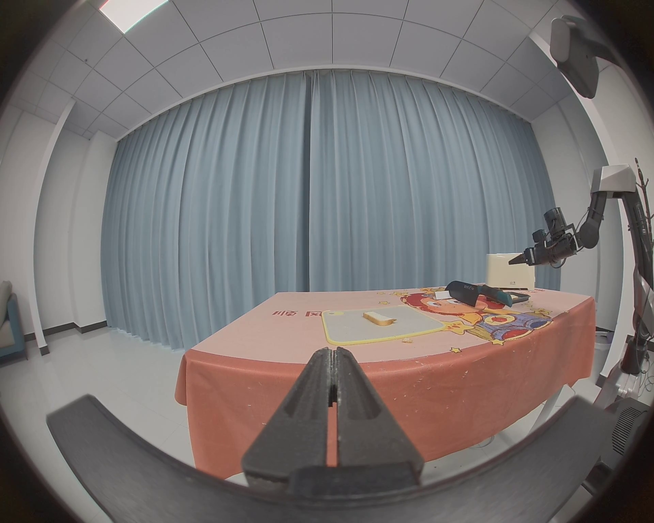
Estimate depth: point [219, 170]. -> Roughly 1.314 meters from the viewpoint.
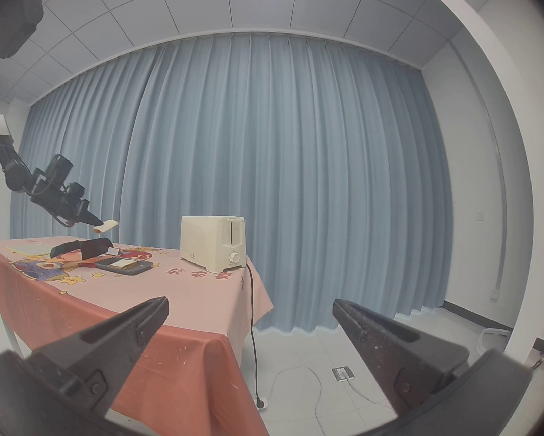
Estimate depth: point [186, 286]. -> Roughly 0.348 meters from the viewpoint.
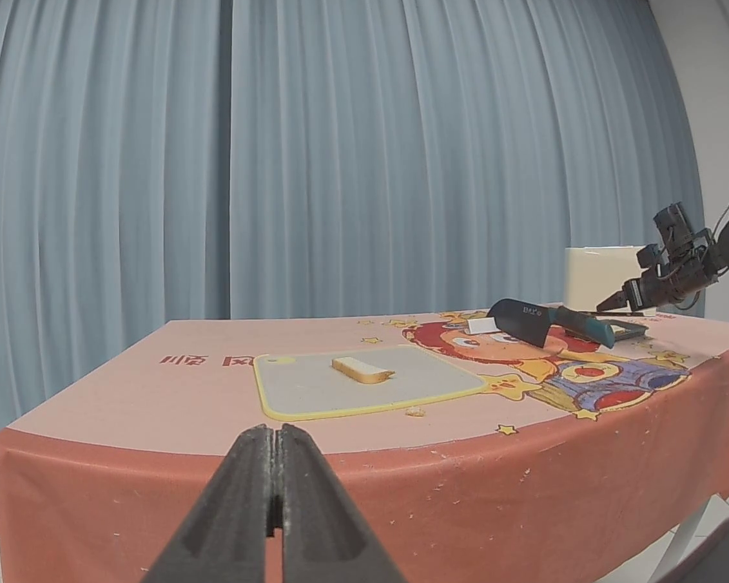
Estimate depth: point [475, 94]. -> Roughly 1.426 meters from the viewpoint.
